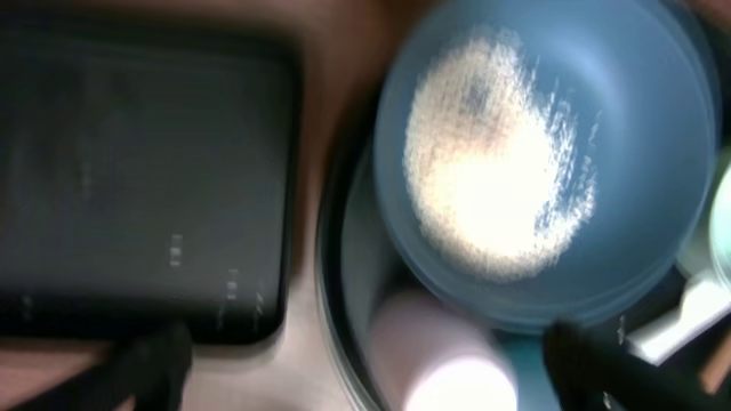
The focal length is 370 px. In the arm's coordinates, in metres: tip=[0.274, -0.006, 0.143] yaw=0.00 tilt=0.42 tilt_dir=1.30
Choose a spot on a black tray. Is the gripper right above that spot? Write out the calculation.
Black tray: at (151, 103)
Where the gripper would land: (340, 245)
Error right in the picture ≈ -0.118 m
Error up in the picture ≈ 0.090 m
Picture right, in the arm's axes = (cos(yaw), sin(yaw)) = (cos(0.00), sin(0.00)) = (1.000, 0.000)
Picture up, in the arm's axes = (-sin(yaw), cos(yaw)) = (0.000, 1.000)
Move = error right * picture right + error up * picture up = -0.118 * (1.000, 0.000) + 0.090 * (0.000, 1.000) = (-0.118, 0.090) m
New position = tip + move = (0.274, -0.006) + (-0.118, 0.090) = (0.156, 0.084) m
Length of the move = sqrt((-0.118)^2 + 0.090^2) = 0.148 m
Lined up (within 0.02 m)? 0.148 >= 0.02, so no
